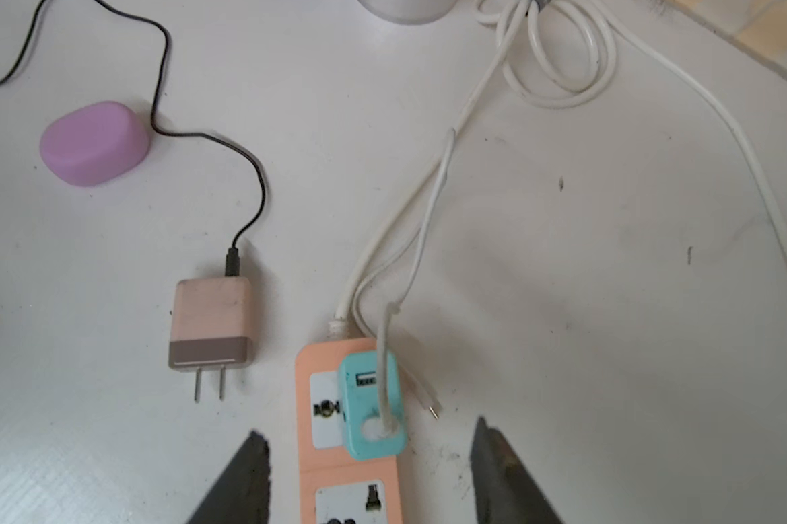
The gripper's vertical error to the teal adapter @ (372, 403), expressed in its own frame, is 4.0 inches down.
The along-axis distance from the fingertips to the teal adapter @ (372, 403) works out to 4.1 inches.
